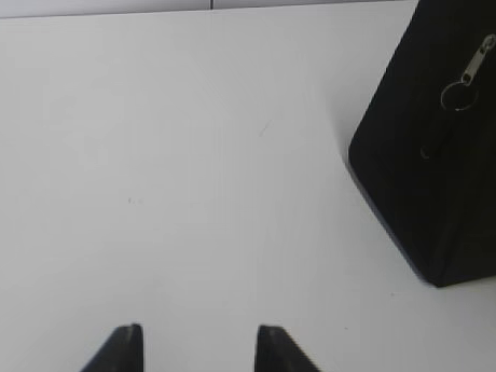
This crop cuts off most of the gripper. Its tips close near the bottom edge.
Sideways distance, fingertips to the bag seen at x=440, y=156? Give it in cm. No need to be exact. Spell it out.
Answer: Right sixteen centimetres
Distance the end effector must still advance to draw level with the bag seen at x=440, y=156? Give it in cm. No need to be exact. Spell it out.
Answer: Twenty-five centimetres
